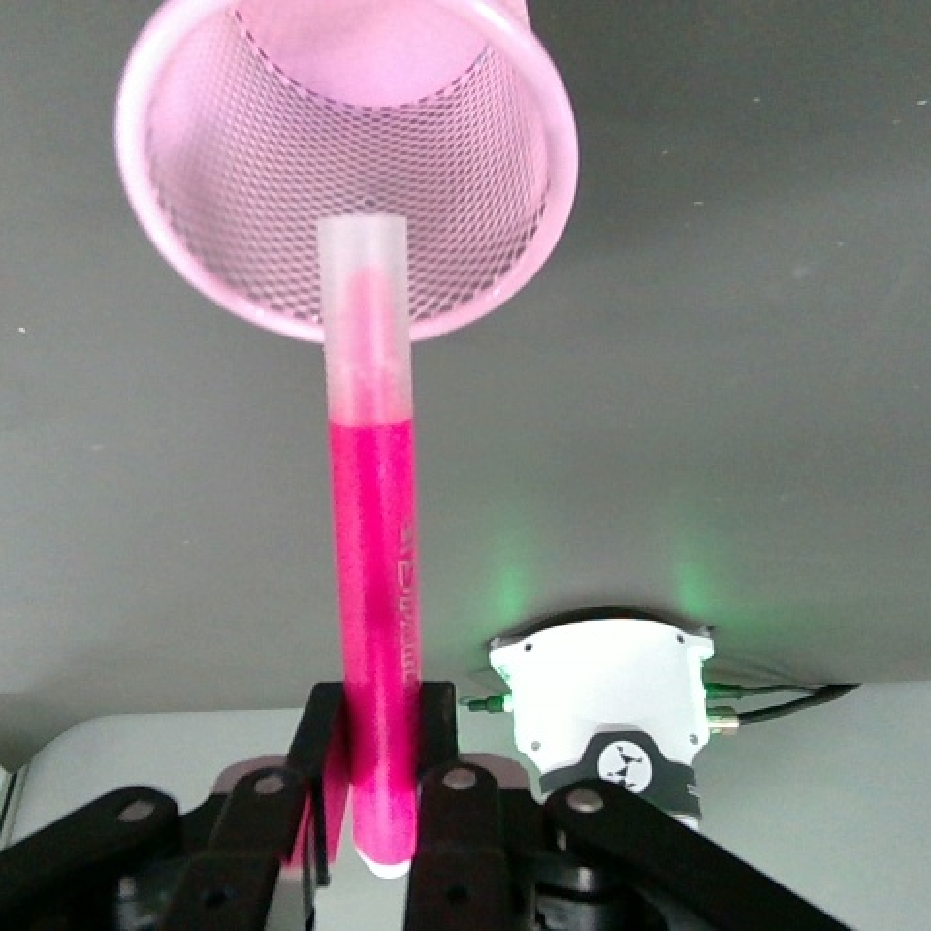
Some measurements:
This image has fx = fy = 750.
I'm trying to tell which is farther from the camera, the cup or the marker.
cup
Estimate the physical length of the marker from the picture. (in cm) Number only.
13.0
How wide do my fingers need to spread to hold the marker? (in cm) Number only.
1.5
